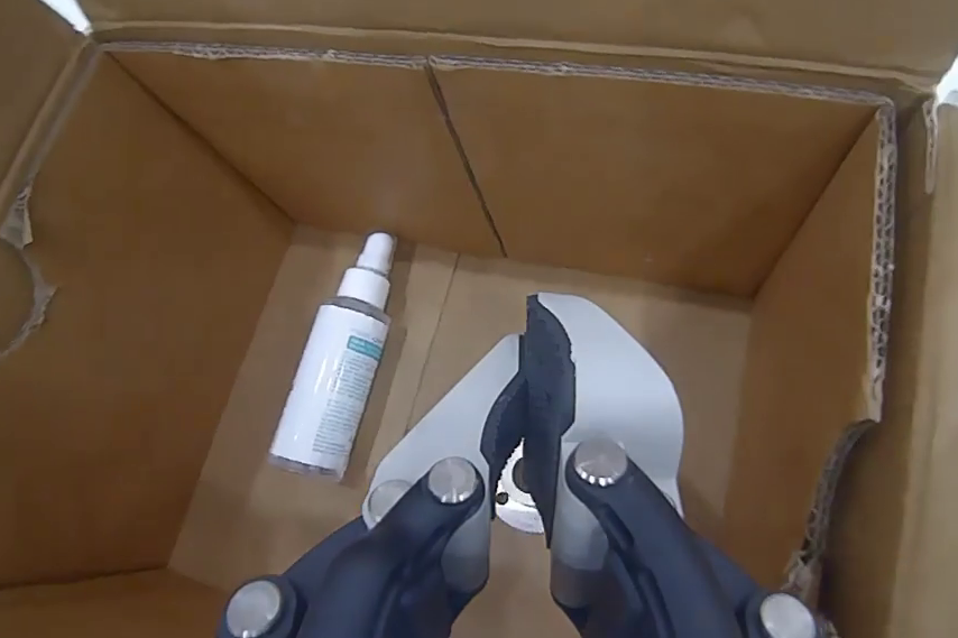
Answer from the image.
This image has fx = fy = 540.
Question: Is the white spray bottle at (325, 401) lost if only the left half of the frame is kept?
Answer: no

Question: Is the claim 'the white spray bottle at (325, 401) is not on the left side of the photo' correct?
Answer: no

